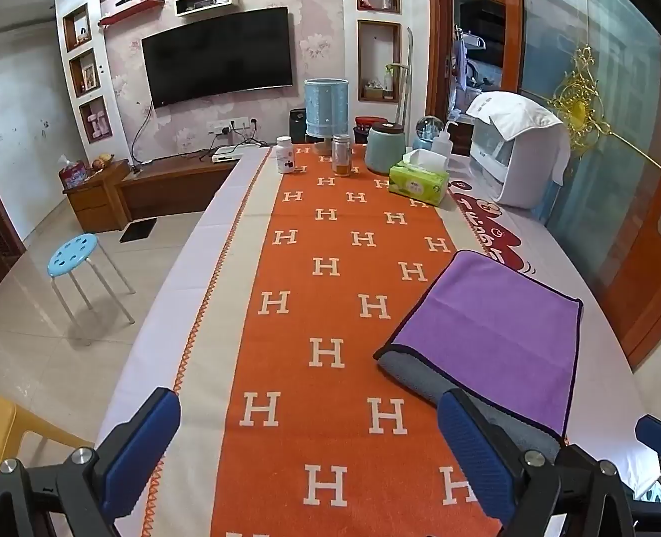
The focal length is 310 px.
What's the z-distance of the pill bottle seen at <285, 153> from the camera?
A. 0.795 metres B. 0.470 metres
A.
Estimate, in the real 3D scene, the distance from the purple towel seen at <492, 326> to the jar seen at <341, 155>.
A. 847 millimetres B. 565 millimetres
B.
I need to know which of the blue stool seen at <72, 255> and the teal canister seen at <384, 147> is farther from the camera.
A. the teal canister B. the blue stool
B.
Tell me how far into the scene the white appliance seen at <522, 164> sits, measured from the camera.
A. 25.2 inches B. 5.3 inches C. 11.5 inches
A.
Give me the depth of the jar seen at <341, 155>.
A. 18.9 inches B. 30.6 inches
B.
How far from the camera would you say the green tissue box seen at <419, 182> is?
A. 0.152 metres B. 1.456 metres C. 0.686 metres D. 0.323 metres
C.
